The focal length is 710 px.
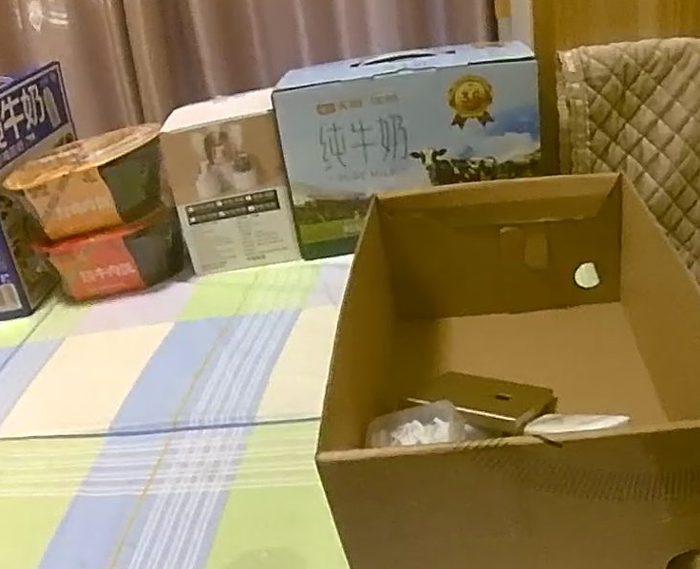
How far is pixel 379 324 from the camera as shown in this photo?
1.794ft

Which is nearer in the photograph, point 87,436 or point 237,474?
point 237,474

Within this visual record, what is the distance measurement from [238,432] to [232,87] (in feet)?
4.353

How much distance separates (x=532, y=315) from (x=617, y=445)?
0.337m

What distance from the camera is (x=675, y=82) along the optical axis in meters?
0.765

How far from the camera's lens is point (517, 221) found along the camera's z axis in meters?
0.584

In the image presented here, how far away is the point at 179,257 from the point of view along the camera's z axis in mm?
854

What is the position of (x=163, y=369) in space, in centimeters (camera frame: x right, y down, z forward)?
(-18.1, 7.5, 66.7)

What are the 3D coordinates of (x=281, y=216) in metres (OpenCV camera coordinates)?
(-0.077, -0.077, 0.790)

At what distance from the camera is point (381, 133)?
0.732 meters

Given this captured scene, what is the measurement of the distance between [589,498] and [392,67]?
53.9cm

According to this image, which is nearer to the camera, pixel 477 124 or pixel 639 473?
pixel 639 473

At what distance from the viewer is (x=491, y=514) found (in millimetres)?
312

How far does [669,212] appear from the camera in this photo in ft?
2.662

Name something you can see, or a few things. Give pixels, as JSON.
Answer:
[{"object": "crumpled clear packet", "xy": [416, 430]}]

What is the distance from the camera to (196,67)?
1.676 meters

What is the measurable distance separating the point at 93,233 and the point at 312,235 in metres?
0.256

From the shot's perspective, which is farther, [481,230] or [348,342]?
[481,230]
